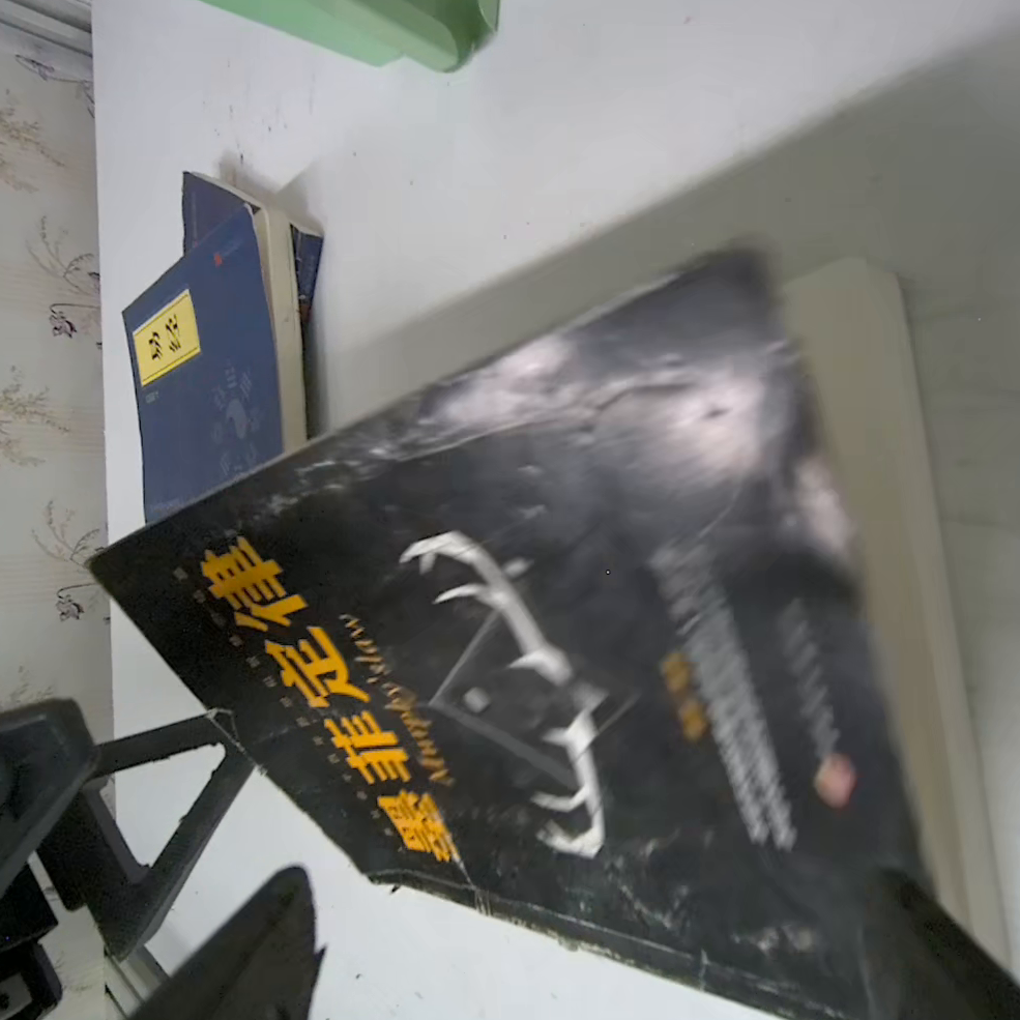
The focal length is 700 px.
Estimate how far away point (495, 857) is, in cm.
19.3
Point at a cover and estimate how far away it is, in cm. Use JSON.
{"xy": [516, 618], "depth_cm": 14.8}
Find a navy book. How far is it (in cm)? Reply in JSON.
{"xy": [198, 320], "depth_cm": 35.9}
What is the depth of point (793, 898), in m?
0.141
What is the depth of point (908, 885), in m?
0.088
